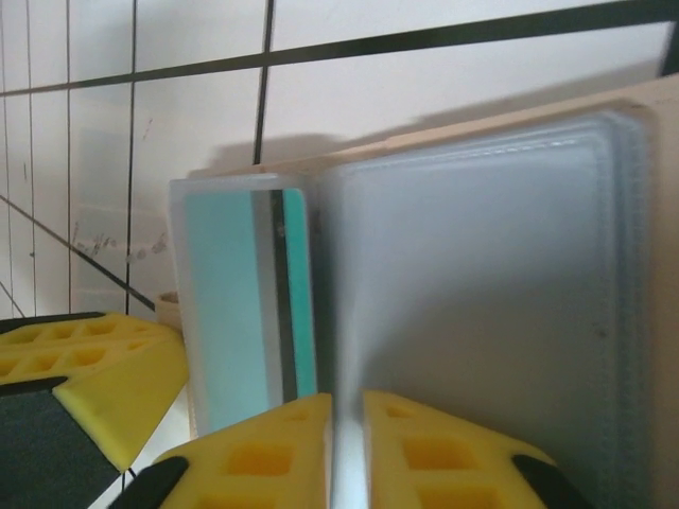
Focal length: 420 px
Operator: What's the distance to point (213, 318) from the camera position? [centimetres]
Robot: approx. 12.4 cm
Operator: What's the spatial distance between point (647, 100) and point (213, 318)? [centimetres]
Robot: approx. 11.1 cm
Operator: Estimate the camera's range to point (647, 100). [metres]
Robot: approx. 0.062 m
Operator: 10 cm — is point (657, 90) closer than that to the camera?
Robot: yes
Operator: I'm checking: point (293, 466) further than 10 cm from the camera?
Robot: no
